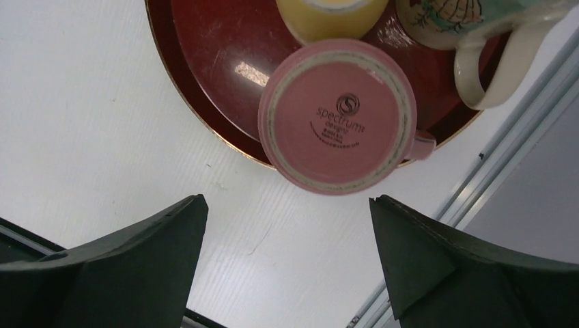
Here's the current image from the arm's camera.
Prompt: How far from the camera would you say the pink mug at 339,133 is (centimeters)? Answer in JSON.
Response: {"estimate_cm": 16.1}

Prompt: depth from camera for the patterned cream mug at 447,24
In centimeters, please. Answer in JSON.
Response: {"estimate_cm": 18.7}

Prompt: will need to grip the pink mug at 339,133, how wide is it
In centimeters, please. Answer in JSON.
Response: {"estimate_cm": 8.3}

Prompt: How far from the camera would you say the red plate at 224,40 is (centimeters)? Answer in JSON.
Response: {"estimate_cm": 26.0}

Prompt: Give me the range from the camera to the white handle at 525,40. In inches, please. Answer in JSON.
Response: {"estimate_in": 6.3}

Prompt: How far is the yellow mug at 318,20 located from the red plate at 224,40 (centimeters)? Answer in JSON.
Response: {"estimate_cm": 12.5}

